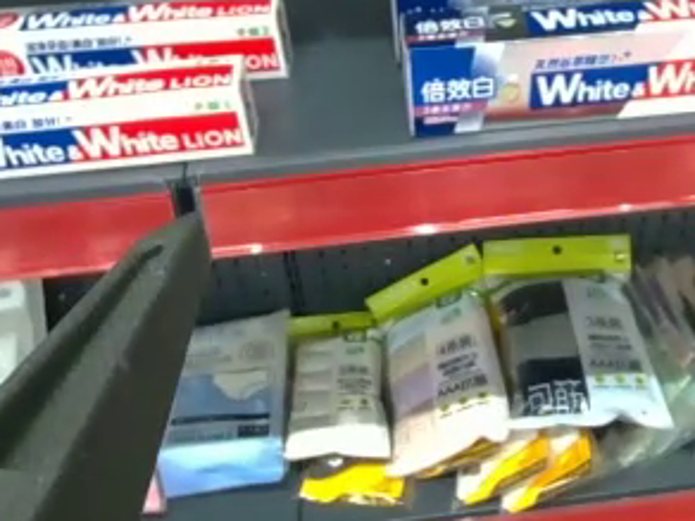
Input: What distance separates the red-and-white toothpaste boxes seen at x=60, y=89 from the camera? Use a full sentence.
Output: In camera coordinates, the red-and-white toothpaste boxes seen at x=60, y=89 has a depth of 43.9 centimetres.
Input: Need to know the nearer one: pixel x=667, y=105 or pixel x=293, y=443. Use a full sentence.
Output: Of pixel x=667, y=105 and pixel x=293, y=443, the camera is closer to pixel x=667, y=105.
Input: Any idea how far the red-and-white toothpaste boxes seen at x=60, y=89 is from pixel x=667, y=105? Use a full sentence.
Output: The vector from the red-and-white toothpaste boxes seen at x=60, y=89 to pixel x=667, y=105 has a length of 33.3 centimetres.
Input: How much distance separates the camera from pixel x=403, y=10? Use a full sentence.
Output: The distance between the lens and pixel x=403, y=10 is 48.3 centimetres.
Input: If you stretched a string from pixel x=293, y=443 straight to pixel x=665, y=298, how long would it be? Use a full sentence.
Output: The distance from pixel x=293, y=443 to pixel x=665, y=298 is 40.9 centimetres.
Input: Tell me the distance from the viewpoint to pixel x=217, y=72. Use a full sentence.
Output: Pixel x=217, y=72 has a depth from the camera of 43.5 centimetres.
